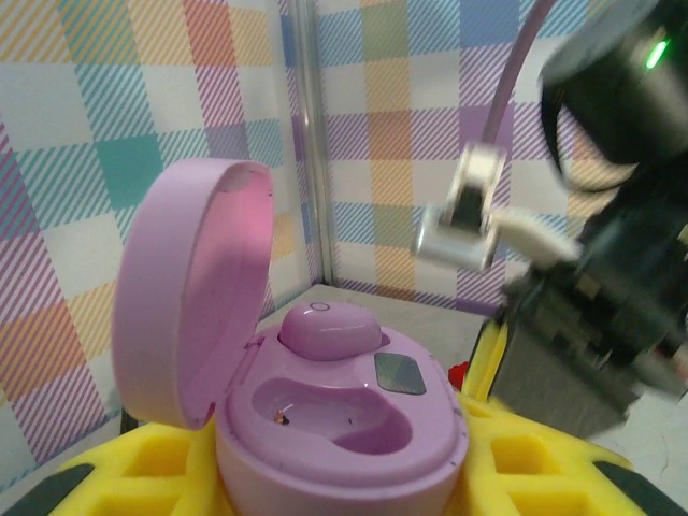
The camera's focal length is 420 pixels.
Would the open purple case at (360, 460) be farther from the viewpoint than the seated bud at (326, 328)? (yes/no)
no
